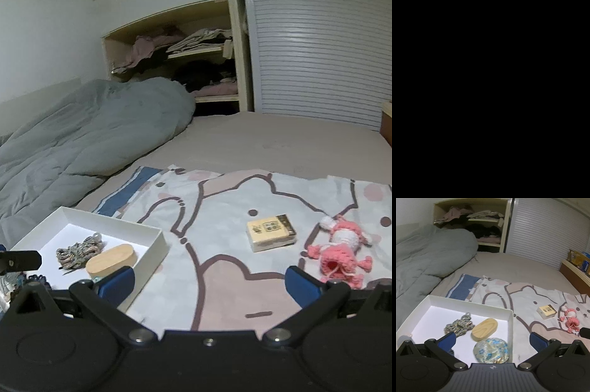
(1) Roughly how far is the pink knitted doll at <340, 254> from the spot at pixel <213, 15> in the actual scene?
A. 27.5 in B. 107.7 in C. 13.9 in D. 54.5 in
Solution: D
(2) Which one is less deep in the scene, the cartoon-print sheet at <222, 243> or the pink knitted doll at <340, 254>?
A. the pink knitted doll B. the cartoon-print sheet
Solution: A
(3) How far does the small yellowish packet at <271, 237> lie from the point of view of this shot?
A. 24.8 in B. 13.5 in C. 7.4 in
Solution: B
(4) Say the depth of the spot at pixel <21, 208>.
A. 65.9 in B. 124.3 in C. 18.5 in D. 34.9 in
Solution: C
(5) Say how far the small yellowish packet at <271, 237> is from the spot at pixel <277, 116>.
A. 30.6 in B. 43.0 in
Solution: A
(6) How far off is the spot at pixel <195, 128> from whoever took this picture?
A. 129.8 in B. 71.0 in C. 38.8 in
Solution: C
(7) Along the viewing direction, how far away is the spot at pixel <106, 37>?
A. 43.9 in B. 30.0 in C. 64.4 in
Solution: A
